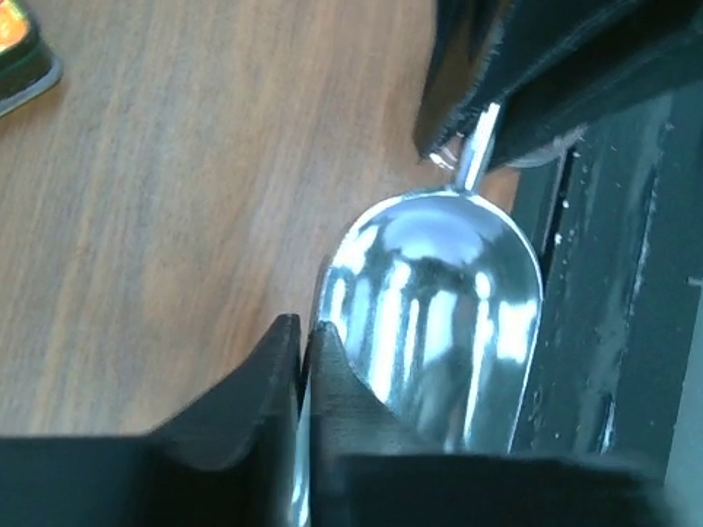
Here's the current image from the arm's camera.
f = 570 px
depth of pixel [375, 73]: 0.341 m.
range to pixel [28, 389]: 0.286 m.
pixel [282, 89] distance from lens: 0.325 m.
camera-to-pixel [439, 335] distance: 0.139 m.
foreground pick, pixel [619, 104] vs pixel [572, 276]: Pixel [619, 104].
pixel [110, 29] camera distance: 0.302 m.
pixel [110, 29] to pixel [439, 335] dist: 0.268 m.
d(pixel [619, 104], pixel [572, 276]): 0.275 m.
